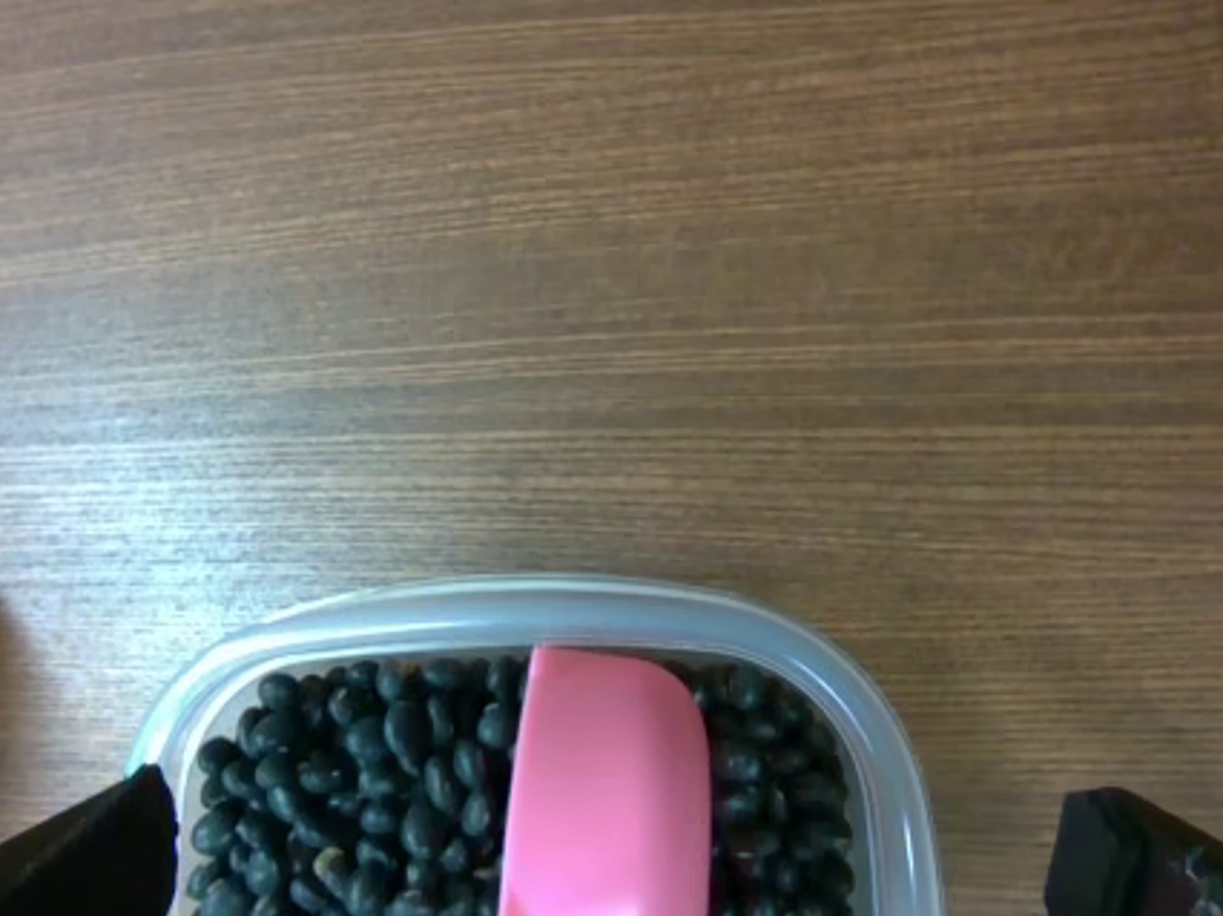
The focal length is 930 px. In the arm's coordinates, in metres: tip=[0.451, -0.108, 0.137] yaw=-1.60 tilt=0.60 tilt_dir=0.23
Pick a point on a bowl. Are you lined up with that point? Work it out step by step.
Bowl: at (475, 615)
Going straight down, the gripper lands at: (700, 747)
Offset right in the image: about -0.044 m
Offset up in the image: about 0.024 m
Image right, in the arm's axes = (cos(yaw), sin(yaw)) = (cos(-1.60), sin(-1.60)) = (-0.029, -1.000)
Image up, in the arm's axes = (-sin(yaw), cos(yaw)) = (1.000, -0.029)
Move = offset right * image right + offset up * image up = -0.044 * (-0.029, -1.000) + 0.024 * (1.000, -0.029) = (0.025, 0.043) m
Target = tip + move = (0.451, -0.108) + (0.025, 0.043) = (0.476, -0.065) m
Distance to move = sqrt(0.025^2 + 0.043^2) = 0.050 m
Lined up (within 0.02 m)? 0.050 >= 0.02, so no
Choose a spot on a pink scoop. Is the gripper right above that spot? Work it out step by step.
Pink scoop: at (601, 911)
Going straight down, the gripper lands at: (700, 747)
Offset right in the image: about -0.015 m
Offset up in the image: about -0.024 m
Image right, in the arm's axes = (cos(yaw), sin(yaw)) = (cos(-1.60), sin(-1.60)) = (-0.029, -1.000)
Image up, in the arm's axes = (-sin(yaw), cos(yaw)) = (1.000, -0.029)
Move = offset right * image right + offset up * image up = -0.015 * (-0.029, -1.000) + (-0.024) * (1.000, -0.029) = (-0.024, 0.016) m
Target = tip + move = (0.451, -0.108) + (-0.024, 0.016) = (0.427, -0.092) m
Distance to move = sqrt((-0.024)^2 + 0.016^2) = 0.029 m
Lined up (within 0.02 m)? 0.029 >= 0.02, so no
